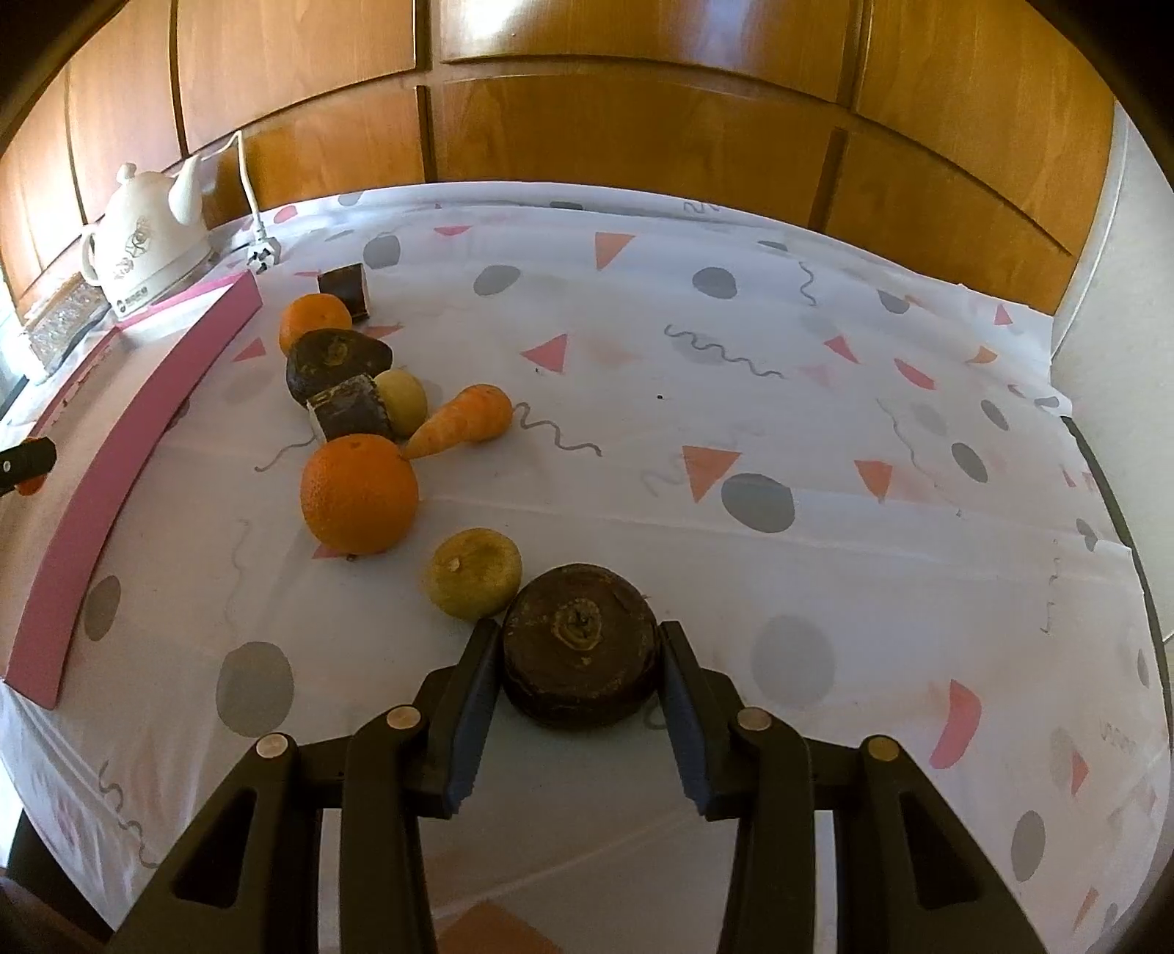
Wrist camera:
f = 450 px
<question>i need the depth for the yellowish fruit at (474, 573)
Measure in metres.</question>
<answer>0.117 metres</answer>
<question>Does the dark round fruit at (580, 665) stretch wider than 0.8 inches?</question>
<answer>yes</answer>
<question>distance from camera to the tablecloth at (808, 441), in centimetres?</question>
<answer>18.3 centimetres</answer>
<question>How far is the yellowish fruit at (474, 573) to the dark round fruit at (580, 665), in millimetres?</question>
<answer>37 millimetres</answer>
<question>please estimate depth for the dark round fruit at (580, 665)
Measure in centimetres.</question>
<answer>10.1 centimetres</answer>
